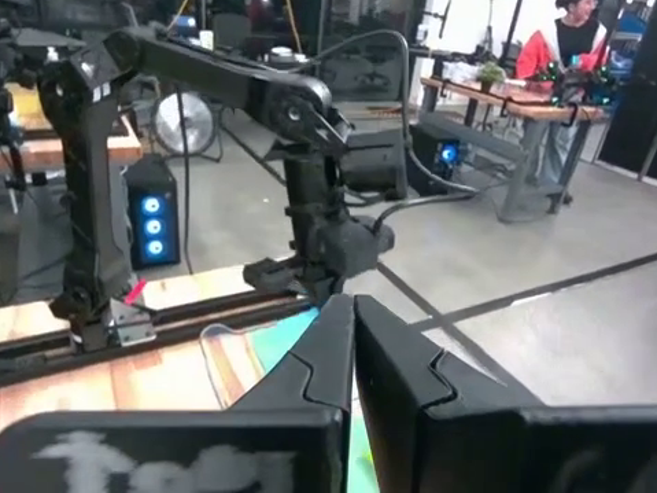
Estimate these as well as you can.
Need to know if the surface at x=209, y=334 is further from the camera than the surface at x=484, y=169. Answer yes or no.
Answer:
no
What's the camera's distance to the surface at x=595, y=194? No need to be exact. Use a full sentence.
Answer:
In this image, the depth of the surface at x=595, y=194 is roughly 4.2 meters.
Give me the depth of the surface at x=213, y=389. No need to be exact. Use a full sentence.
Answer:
Measured from the camera, the surface at x=213, y=389 is 0.6 meters away.
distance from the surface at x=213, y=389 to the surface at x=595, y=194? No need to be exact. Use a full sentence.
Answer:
The estimated distance from the surface at x=595, y=194 to the surface at x=213, y=389 is 4.5 meters.
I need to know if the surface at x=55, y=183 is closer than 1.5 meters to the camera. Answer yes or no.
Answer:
no
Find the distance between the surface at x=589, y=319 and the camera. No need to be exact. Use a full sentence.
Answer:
Looking through the camera, the surface at x=589, y=319 is about 2.4 meters away.
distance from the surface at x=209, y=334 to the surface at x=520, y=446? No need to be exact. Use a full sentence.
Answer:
The surface at x=209, y=334 and the surface at x=520, y=446 sit about 0.7 meters from each other.
